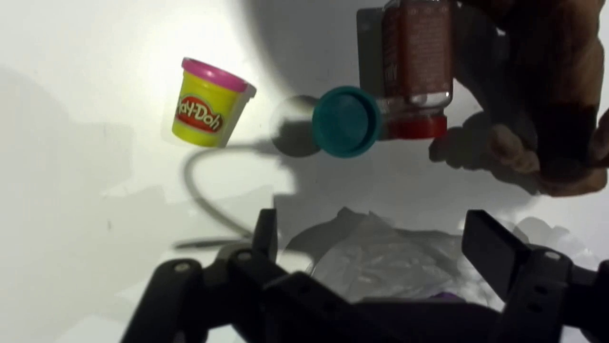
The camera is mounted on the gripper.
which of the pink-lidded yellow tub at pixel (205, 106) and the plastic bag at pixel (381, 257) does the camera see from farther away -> The plastic bag
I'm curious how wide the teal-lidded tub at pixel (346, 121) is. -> 0.049 metres
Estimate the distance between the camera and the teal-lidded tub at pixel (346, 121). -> 0.254 metres
